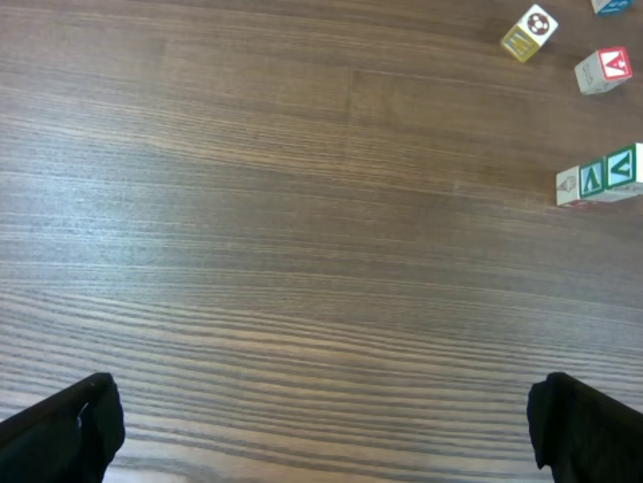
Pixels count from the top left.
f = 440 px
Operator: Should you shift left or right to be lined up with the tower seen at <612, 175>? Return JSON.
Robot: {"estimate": "right"}
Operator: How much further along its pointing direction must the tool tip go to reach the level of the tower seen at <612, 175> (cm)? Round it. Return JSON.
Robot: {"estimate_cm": 25}
